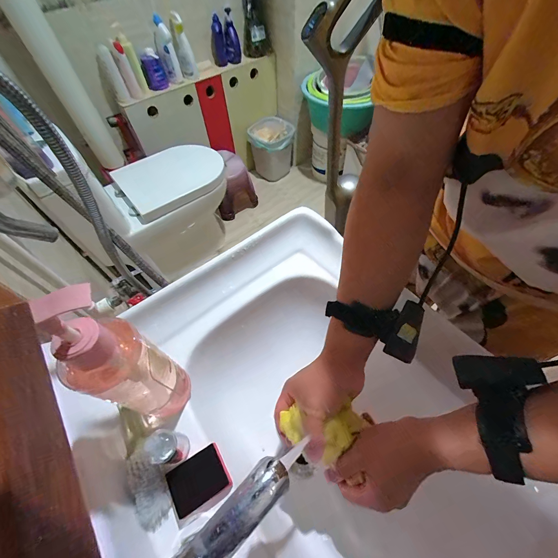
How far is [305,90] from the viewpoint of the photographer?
1.393 metres

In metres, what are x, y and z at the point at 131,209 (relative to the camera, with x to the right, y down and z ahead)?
(-0.618, -0.290, 1.133)

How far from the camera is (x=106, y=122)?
1.227 m

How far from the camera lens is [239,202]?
1699 millimetres

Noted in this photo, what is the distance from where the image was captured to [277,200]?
1813 mm

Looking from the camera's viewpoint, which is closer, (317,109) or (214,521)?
(214,521)

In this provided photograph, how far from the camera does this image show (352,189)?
0.868 m

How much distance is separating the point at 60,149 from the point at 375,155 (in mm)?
316

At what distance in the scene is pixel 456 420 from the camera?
0.286 metres

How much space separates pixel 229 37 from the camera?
4.282 feet

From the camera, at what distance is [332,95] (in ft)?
1.973

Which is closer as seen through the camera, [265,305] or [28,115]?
[28,115]

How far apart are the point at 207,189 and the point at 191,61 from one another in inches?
24.52

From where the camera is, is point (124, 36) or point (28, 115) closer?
point (28, 115)

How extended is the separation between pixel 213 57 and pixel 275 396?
5.542ft

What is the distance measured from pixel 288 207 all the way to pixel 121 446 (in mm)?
1701

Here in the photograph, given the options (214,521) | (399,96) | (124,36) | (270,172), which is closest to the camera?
(214,521)

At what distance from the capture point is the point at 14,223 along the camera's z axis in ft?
1.190

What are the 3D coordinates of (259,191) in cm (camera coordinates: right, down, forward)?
(-13.2, -59.5, 184.0)

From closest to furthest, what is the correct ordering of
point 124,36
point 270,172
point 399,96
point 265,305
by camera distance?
point 399,96 < point 265,305 < point 124,36 < point 270,172

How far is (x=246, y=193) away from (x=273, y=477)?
1635mm

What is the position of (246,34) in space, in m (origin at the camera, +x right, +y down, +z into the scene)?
(-0.162, -1.226, 1.360)

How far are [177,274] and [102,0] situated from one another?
41.95 inches
